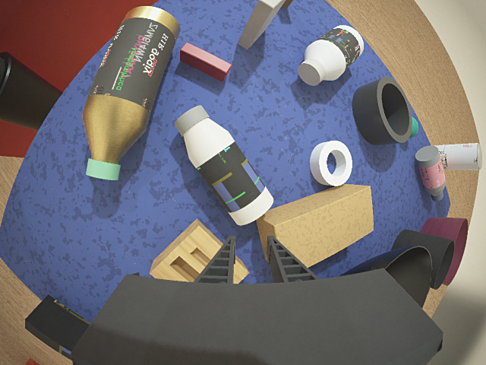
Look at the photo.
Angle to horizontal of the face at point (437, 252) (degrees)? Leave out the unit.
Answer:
90
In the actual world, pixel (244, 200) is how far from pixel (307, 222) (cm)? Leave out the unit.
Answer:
6.2
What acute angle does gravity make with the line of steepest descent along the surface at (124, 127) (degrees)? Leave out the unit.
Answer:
40
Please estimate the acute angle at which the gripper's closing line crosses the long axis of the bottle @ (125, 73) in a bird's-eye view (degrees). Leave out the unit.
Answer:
79
